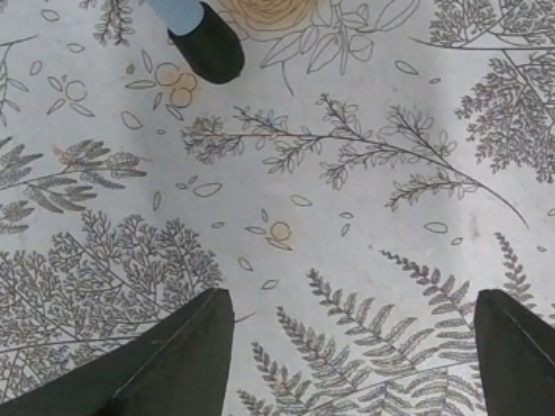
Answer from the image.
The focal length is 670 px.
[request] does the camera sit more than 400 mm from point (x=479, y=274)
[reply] No.
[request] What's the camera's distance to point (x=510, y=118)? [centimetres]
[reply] 23.4 cm.
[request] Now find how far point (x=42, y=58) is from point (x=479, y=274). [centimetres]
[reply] 18.4 cm.
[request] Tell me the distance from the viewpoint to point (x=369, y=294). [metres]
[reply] 0.255 m.
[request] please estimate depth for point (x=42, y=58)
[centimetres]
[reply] 26.9 cm.
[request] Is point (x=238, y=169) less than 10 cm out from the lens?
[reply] No.
